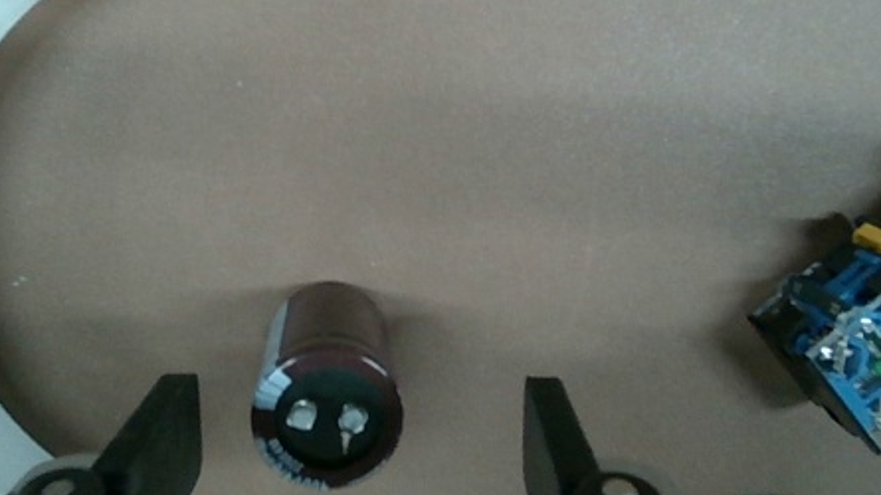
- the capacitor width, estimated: 27mm.
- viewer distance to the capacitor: 147mm.
